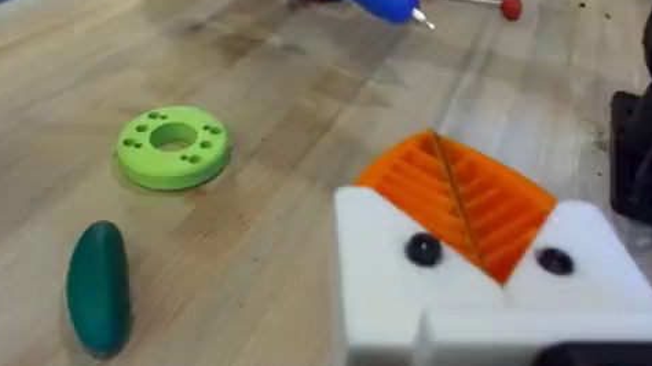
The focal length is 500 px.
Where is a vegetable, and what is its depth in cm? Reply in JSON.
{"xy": [98, 286], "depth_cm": 28.5}
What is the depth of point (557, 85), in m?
0.564
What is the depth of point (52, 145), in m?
0.420
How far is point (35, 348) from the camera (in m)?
0.284
